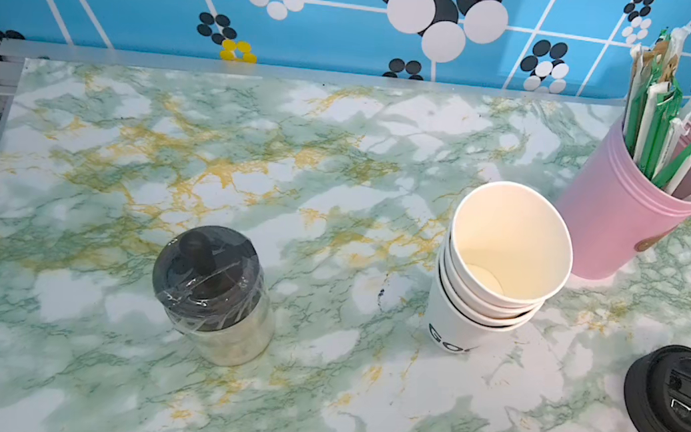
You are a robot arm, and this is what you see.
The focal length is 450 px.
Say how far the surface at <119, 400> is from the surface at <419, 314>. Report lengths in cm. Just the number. 24.5
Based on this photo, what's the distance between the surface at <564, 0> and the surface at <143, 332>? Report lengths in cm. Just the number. 54.1
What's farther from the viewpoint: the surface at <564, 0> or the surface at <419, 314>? surface at <564, 0>
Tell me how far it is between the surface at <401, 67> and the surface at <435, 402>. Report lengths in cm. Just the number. 39.0
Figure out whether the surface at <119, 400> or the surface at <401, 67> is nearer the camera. surface at <119, 400>
